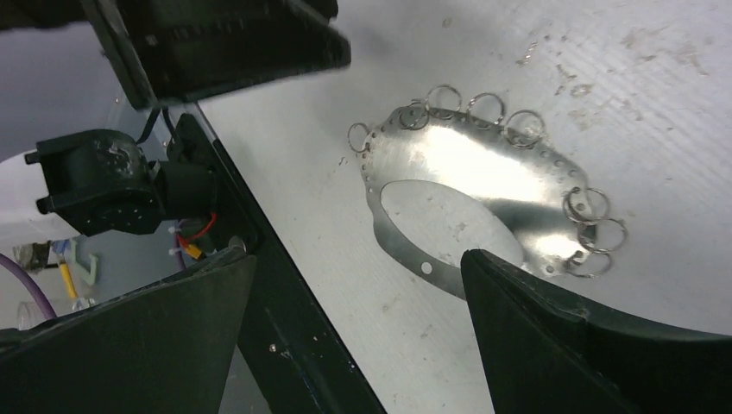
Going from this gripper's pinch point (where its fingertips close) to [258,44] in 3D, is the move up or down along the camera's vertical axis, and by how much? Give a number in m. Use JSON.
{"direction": "up", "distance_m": 0.081}

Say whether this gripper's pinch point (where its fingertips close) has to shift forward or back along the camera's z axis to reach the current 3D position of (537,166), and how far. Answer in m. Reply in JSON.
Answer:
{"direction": "forward", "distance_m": 0.075}

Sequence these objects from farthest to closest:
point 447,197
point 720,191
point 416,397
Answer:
point 416,397 → point 447,197 → point 720,191

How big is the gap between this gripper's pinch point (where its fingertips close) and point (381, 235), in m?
0.148

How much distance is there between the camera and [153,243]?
53.0cm

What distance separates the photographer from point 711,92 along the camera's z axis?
0.177 meters

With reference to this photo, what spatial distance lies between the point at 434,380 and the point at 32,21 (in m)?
0.308

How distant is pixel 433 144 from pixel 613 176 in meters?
0.110

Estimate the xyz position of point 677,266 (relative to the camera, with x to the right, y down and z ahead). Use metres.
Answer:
(0.159, 0.031, 0.187)

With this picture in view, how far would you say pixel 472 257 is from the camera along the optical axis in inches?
5.22

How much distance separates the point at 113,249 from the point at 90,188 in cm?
38.8

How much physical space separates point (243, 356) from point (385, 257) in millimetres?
228

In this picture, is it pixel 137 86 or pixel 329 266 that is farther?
pixel 329 266

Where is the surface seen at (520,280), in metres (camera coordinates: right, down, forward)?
(0.042, 0.020, 0.099)

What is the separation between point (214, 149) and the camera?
429 mm

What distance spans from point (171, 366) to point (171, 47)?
112 mm

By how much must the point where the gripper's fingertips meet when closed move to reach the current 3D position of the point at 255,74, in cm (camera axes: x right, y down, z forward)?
(-4.1, -7.1, 0.1)

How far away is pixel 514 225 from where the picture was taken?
23.5 centimetres

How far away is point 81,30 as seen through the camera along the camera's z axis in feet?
1.630

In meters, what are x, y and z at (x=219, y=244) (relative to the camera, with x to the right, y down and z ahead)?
(-0.160, 0.043, 0.418)

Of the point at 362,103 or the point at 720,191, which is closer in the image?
the point at 720,191

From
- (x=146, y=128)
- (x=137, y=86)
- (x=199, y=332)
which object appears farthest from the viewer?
(x=146, y=128)

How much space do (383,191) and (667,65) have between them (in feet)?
0.602

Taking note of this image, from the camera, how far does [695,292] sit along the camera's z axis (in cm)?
18.4

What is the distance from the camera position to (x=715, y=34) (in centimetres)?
17.5

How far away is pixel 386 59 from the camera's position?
285 millimetres
